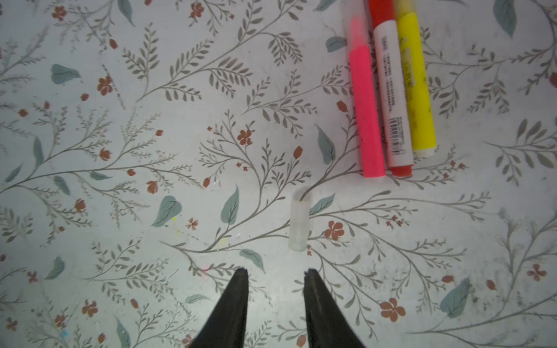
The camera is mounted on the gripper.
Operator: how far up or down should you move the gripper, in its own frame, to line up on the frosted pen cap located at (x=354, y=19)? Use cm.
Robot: 11.8 up
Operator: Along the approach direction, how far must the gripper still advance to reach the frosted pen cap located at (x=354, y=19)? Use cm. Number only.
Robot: 12.7
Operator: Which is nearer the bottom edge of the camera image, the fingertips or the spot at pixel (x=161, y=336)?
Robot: the spot at pixel (x=161, y=336)
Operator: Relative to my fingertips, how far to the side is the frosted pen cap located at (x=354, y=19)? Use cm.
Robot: 6.5 to the right
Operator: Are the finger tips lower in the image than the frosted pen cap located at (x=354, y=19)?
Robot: yes
